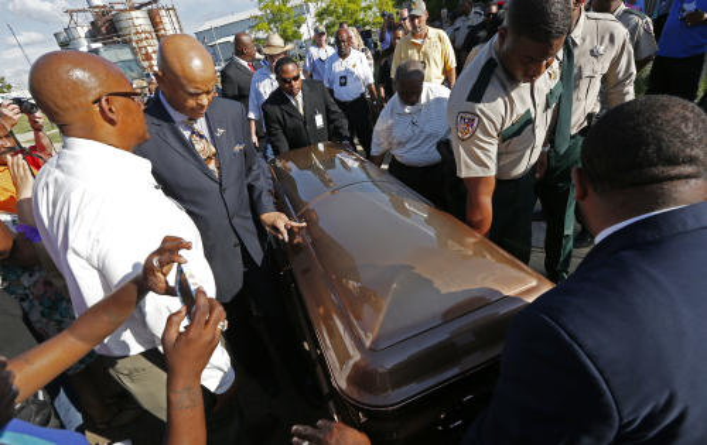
Q: How far is the man in dark suit seen at (217, 181) located from the sunglasses seen at (122, 95) in centimetres? Roughly is fine.
A: 40 cm.
Q: How far is the cell phone seen at (184, 290) located from the spot at (612, 43) in centimetres? Roughly is fine.
A: 165 cm.
Q: How far is the spot at (481, 319) located from the spot at (494, 284) in centimetres? Roughly is fine.
A: 11 cm.
Q: Say the depth of the man in dark suit seen at (217, 181). Use centimetres. Roughly is fine.
A: 131 cm.
Q: When you look at this picture and think about how far things are from the camera, which would you say is nearer, the spot at (612, 43) or the cell phone?
A: The cell phone.
Q: Of the spot at (58, 300) and the spot at (481, 319), which one is farther from the camera?
A: The spot at (58, 300).
